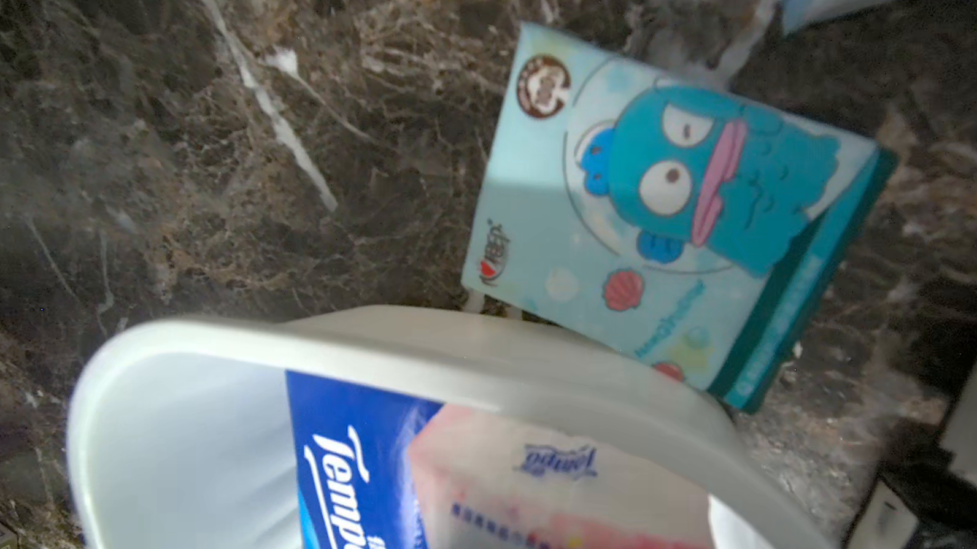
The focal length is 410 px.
farther from lens, the blue pack located at (350, 492) or the marble table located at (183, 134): The marble table
lens-to-teal cartoon pack located at (663, 211) distance: 8 cm
physical length of the teal cartoon pack located at (663, 211): 7 cm
